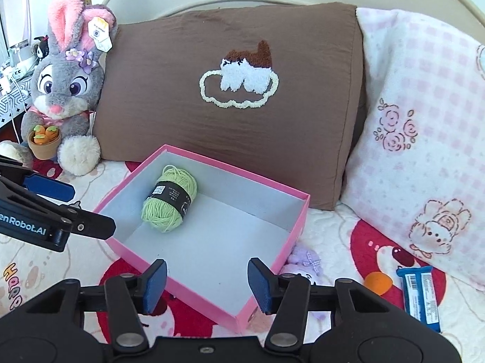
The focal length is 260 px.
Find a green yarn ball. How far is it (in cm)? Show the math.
Location: (170, 199)
Opposite edges: (154, 227), (187, 171)
Apparent size = √((187 - 154)² + (227 - 171)²) = 65 px
Physical size ≈ 12.2 cm
Distance from the camera = focal length · physical size / apparent size = 260 · 12.2 / 65 = 48.8 cm
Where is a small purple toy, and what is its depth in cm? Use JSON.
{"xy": [305, 261], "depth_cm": 36.2}
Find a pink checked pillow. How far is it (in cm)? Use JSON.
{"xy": [418, 139], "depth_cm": 26.8}
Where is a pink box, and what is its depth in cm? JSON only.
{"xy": [292, 233], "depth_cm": 32.1}
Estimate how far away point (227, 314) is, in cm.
26.9
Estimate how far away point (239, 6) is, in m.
0.405
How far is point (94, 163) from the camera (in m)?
0.634
